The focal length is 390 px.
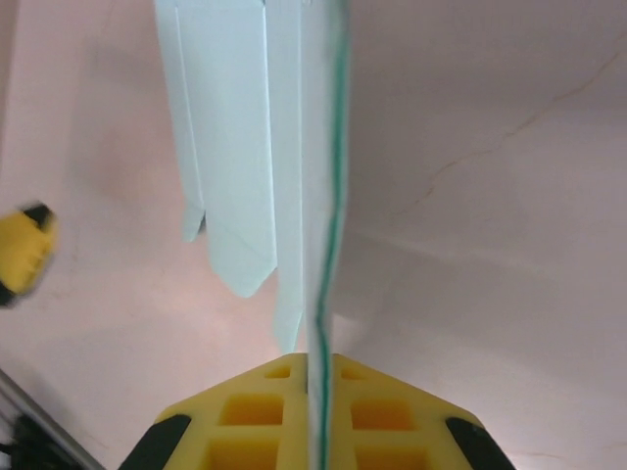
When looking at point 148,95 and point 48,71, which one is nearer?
point 148,95

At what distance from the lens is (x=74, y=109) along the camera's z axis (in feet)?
1.365

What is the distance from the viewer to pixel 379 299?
24.9cm

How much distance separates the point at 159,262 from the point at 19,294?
0.349 feet

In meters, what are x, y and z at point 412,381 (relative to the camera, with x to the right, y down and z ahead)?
(0.063, 0.091, 0.238)

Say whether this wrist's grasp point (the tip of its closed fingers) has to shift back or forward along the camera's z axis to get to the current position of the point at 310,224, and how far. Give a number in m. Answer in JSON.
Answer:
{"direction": "forward", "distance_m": 0.151}

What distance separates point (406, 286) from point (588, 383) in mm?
104

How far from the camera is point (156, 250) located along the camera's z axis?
0.353 m

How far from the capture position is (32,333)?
0.464 metres

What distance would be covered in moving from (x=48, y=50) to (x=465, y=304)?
1.696 feet

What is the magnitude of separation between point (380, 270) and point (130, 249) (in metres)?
0.251

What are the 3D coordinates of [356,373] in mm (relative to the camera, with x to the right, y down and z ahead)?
(9, 29, 80)

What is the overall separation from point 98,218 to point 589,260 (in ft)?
1.363

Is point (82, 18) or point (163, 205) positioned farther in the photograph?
point (82, 18)

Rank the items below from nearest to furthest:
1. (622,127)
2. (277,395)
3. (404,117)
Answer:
(277,395), (622,127), (404,117)

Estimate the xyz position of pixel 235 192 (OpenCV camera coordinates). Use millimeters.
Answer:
(-54, -31, 276)

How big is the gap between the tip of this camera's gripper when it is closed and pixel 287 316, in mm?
184

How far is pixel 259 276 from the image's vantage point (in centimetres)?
28.1

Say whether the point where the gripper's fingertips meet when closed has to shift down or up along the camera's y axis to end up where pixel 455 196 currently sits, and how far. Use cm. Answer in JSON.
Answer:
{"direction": "up", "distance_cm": 5.6}

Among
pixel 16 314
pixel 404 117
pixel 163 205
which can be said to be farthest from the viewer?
pixel 16 314

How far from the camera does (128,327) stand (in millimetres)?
373

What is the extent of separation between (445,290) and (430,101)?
114 millimetres

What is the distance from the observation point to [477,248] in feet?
0.721

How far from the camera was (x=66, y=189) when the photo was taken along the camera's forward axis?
42.5 centimetres

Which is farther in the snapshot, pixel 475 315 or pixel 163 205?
pixel 163 205

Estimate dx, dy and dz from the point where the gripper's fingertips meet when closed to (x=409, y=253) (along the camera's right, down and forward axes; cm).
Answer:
(6.0, -2.2, 14.5)

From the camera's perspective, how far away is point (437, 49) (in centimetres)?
22.9
